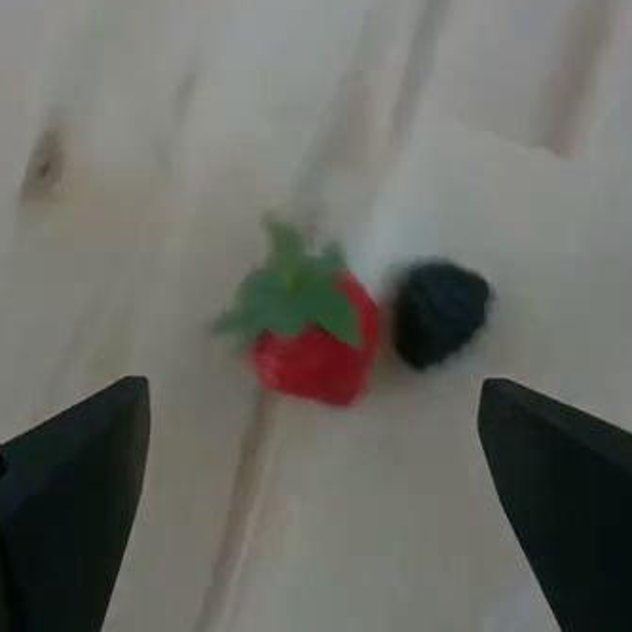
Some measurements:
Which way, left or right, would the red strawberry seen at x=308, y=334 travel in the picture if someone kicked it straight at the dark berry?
Right
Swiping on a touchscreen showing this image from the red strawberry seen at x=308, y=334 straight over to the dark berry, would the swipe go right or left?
Right
